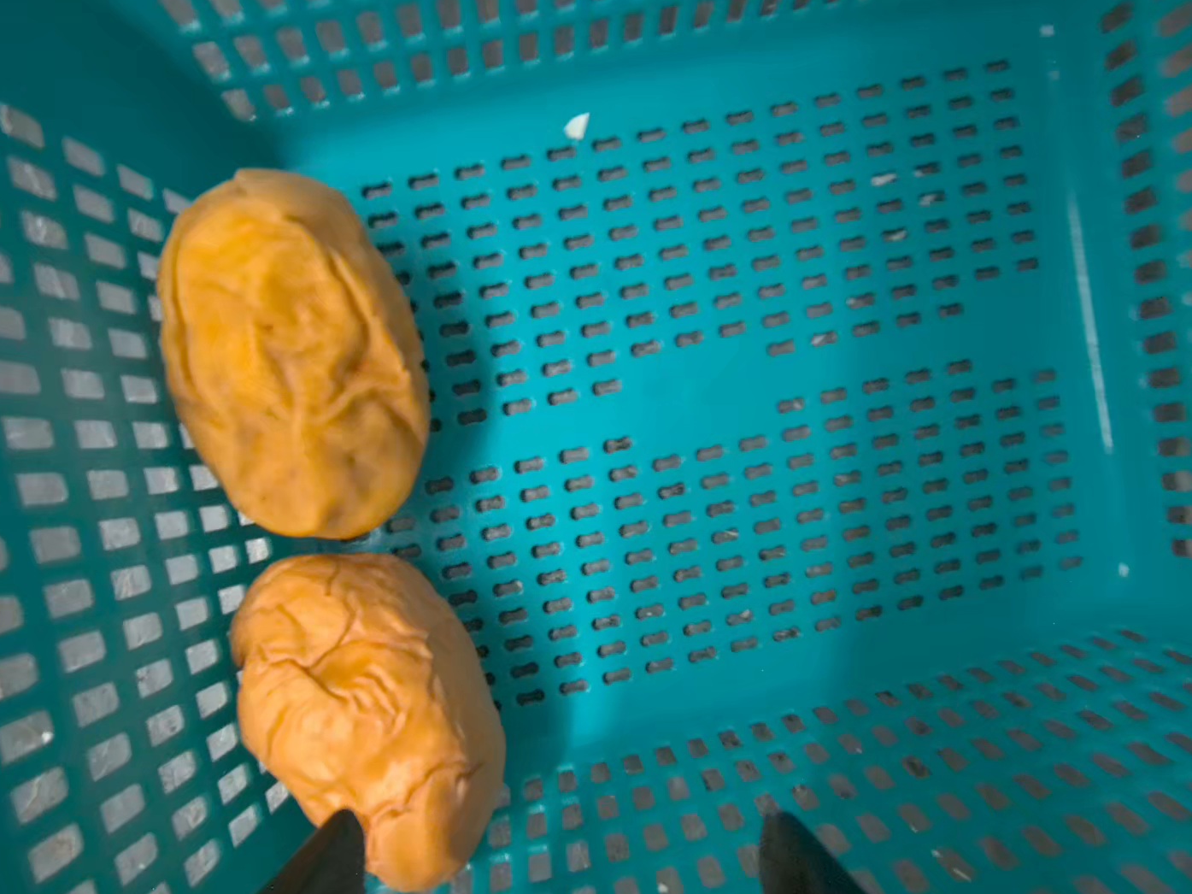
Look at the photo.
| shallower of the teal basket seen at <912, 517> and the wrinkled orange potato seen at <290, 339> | the wrinkled orange potato |
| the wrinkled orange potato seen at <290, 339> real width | 6.4cm |
